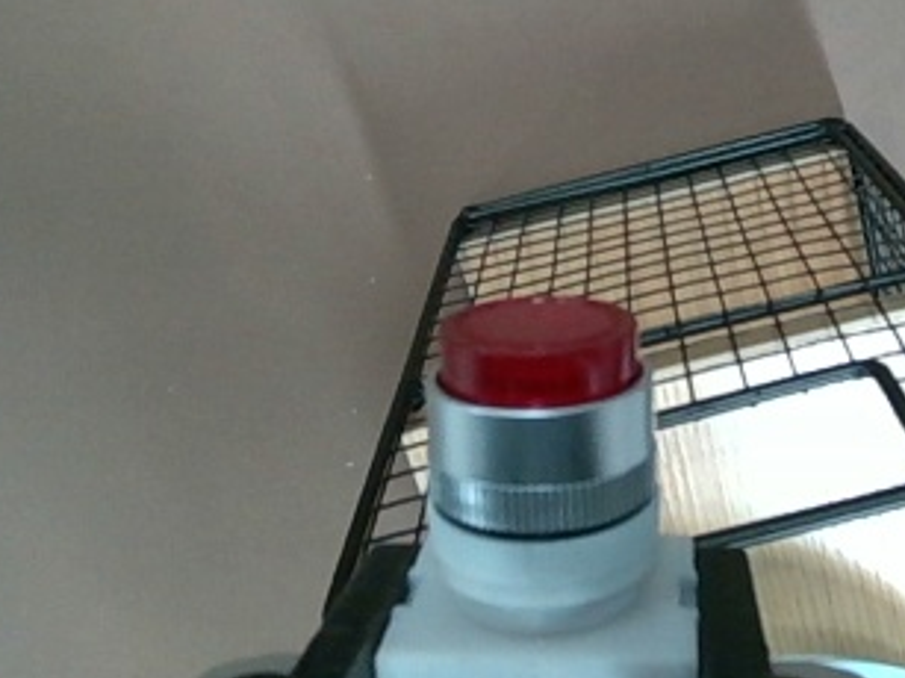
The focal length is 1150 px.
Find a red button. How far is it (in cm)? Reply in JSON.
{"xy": [552, 352], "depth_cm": 12.6}
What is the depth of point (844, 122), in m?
0.440
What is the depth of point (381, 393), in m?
0.473
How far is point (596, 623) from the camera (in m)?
0.130
